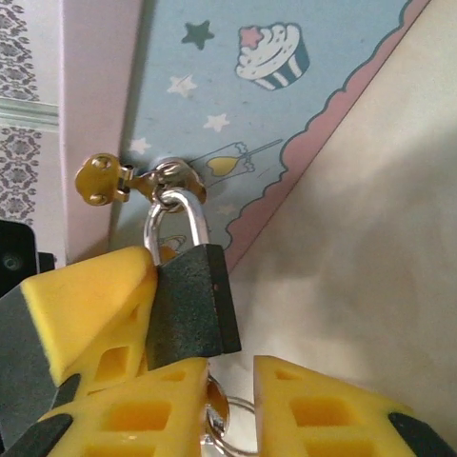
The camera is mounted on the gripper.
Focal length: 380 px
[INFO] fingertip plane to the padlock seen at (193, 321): 0.3 in.
